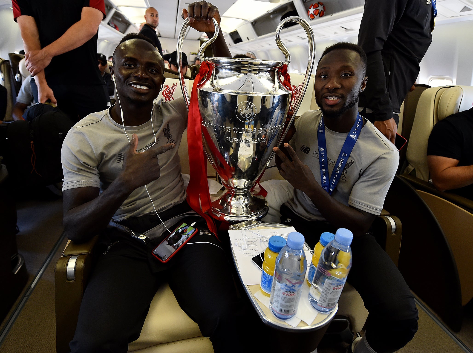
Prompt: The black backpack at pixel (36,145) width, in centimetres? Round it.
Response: 30

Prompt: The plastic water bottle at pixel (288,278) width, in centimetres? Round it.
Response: 7

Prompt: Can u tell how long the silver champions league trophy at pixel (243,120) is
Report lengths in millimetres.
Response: 654

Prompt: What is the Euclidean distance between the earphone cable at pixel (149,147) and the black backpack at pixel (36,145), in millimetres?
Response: 932

